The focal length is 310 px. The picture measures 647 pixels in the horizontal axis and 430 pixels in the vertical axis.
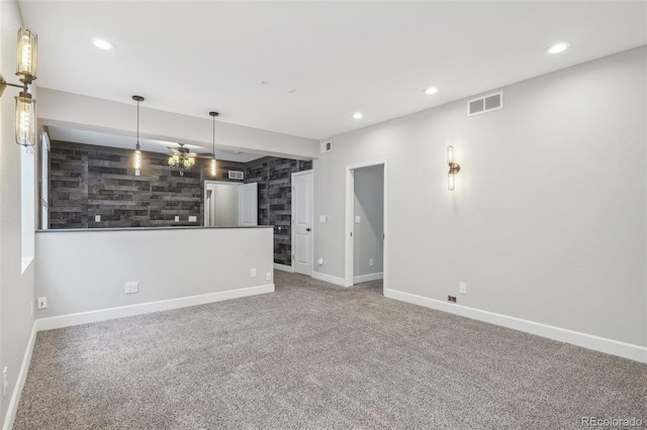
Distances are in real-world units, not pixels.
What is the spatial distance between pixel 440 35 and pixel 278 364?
307 centimetres

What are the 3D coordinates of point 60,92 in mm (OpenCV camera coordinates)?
(-3141, -1465, 3752)

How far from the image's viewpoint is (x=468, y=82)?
3508 mm

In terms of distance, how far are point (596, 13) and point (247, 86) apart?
3165 mm

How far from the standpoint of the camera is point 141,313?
4055 mm

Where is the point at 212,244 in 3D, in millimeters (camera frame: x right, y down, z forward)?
(-1660, 447, 4719)

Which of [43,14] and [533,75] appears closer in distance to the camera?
[43,14]

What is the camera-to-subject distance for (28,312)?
2877mm

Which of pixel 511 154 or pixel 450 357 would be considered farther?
pixel 511 154

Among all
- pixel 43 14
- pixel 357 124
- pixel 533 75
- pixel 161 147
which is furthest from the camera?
pixel 161 147

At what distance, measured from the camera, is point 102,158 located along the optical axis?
647 cm

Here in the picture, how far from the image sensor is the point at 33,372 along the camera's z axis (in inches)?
99.3

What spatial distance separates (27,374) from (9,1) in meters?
2.68

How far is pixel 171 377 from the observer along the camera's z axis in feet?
8.16

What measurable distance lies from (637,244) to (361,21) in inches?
120

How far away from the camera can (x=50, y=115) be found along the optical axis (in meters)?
3.69

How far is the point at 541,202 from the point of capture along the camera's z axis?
3.33m

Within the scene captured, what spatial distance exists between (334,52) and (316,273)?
432 cm

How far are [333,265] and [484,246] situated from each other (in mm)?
2828

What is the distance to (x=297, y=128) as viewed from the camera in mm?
5379

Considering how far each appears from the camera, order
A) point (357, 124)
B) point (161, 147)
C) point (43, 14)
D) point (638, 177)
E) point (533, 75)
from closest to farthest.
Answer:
point (43, 14) < point (638, 177) < point (533, 75) < point (357, 124) < point (161, 147)

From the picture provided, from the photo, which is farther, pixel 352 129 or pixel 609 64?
pixel 352 129

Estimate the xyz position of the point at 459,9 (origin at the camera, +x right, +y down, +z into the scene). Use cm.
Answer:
(98, -148, 227)
